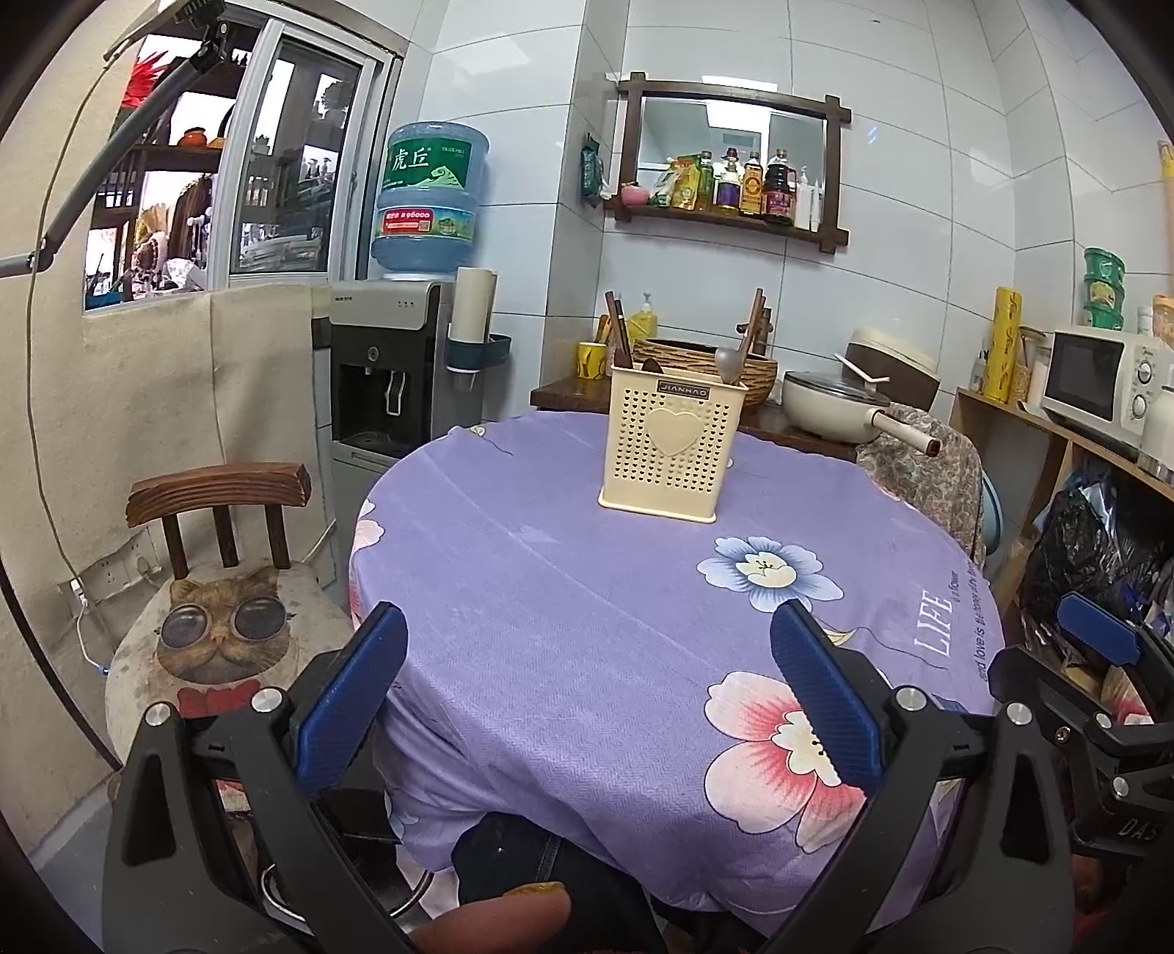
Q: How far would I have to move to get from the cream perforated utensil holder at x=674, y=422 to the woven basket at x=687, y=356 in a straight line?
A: I get 59.5 centimeters.
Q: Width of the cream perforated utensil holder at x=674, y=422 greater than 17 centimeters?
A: No
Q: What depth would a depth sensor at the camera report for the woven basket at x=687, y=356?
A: About 99.1 centimeters from the camera.
